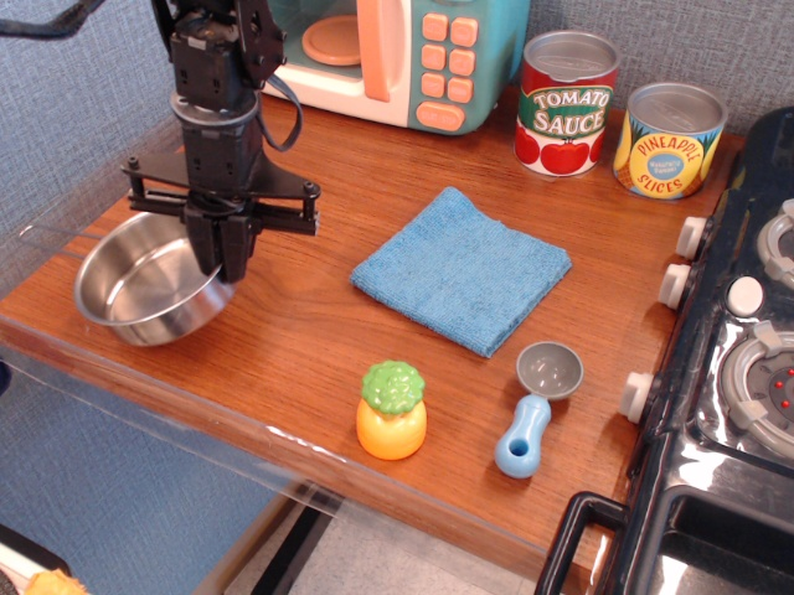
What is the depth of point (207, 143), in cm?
36.6
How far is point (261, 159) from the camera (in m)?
0.41
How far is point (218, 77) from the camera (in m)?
0.34
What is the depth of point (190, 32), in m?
0.34
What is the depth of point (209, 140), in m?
0.36
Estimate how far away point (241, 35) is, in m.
0.32
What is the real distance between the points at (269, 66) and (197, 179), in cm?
6.9
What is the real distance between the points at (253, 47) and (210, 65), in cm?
2.1
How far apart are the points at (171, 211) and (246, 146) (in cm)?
6.2
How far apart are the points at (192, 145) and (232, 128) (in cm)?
2.7
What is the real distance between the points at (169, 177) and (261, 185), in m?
0.05
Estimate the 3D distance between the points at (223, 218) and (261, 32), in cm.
10.7
